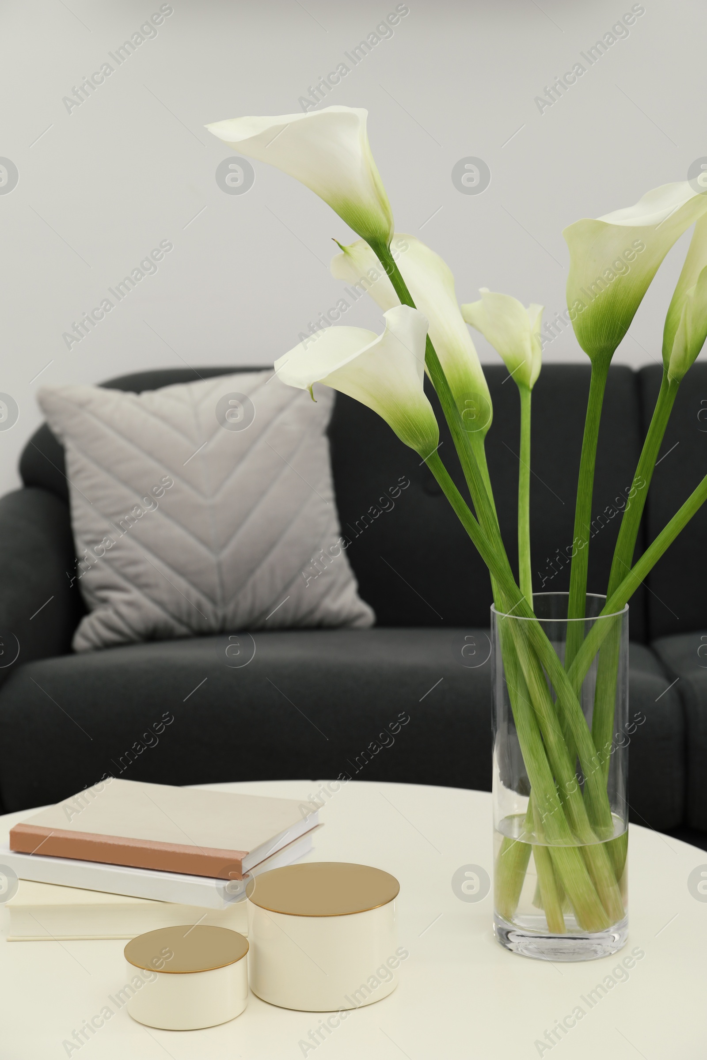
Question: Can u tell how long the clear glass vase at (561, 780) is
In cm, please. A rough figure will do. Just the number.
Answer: 26

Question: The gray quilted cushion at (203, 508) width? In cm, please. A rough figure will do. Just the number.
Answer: 44

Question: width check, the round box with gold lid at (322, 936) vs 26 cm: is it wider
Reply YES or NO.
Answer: NO

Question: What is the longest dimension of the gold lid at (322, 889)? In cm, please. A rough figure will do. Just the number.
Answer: 11

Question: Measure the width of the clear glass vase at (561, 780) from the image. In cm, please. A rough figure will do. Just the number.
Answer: 9

